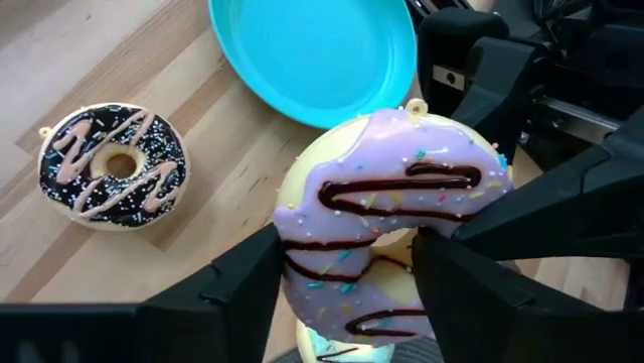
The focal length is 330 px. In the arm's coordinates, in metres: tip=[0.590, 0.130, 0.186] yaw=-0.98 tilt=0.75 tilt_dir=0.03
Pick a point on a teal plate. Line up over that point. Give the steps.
Teal plate: at (312, 50)
Where the gripper would land: (354, 241)
Error right in the picture ≈ 0.044 m (measured parallel to the ground, though from here the point appears left of the landing spot)
Error up in the picture ≈ 0.186 m
Picture right, in the arm's axes = (cos(yaw), sin(yaw)) = (cos(-0.98), sin(-0.98)) = (0.557, -0.830)
Picture up, in the arm's axes = (-sin(yaw), cos(yaw)) = (0.830, 0.557)
Move = error right · picture right + error up · picture up = 0.044 · (0.557, -0.830) + 0.186 · (0.830, 0.557) = (0.179, 0.067) m
Goal = tip + move = (0.590, 0.130) + (0.179, 0.067) = (0.769, 0.197) m
Distance to move = √(0.179² + 0.067²) = 0.191 m
Lined up to begin with (within 0.02 m)? 0.191 ≥ 0.02, so no
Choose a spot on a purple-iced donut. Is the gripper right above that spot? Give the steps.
Purple-iced donut: at (403, 171)
Where the gripper would land: (354, 241)
Error right in the picture ≈ -0.003 m
Error up in the picture ≈ 0.015 m
Picture right, in the arm's axes = (cos(yaw), sin(yaw)) = (cos(-0.98), sin(-0.98)) = (0.557, -0.830)
Picture up, in the arm's axes = (-sin(yaw), cos(yaw)) = (0.830, 0.557)
Move = error right · picture right + error up · picture up = -0.003 · (0.557, -0.830) + 0.015 · (0.830, 0.557) = (0.011, 0.011) m
Goal = tip + move = (0.590, 0.130) + (0.011, 0.011) = (0.601, 0.141) m
Distance to move = √(0.011² + 0.011²) = 0.016 m
Lined up (within 0.02 m)? 0.016 < 0.02, so yes
